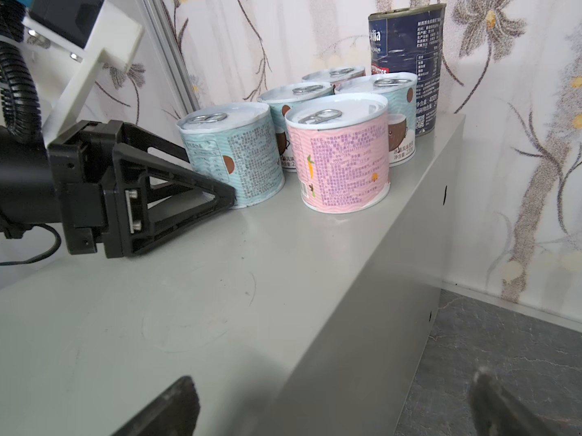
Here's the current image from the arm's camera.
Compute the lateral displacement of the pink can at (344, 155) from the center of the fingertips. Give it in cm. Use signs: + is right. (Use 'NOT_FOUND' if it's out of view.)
1.0
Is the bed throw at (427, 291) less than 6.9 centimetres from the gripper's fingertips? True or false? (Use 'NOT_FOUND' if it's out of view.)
NOT_FOUND
